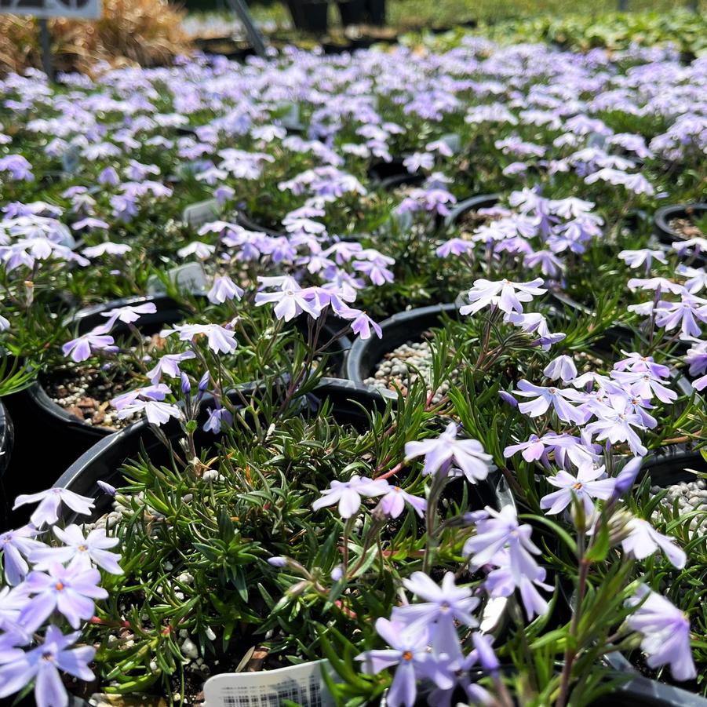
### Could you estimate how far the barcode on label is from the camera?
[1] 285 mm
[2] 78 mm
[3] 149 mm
[1]

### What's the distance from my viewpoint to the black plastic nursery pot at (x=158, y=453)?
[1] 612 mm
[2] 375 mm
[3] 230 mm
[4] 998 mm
[2]

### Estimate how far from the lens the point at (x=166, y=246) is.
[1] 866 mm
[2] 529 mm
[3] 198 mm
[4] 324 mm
[2]

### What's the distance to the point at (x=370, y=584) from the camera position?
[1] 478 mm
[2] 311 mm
[2]

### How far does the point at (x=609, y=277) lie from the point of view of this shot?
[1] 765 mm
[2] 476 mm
[2]

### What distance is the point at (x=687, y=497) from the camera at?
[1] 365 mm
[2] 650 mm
[1]

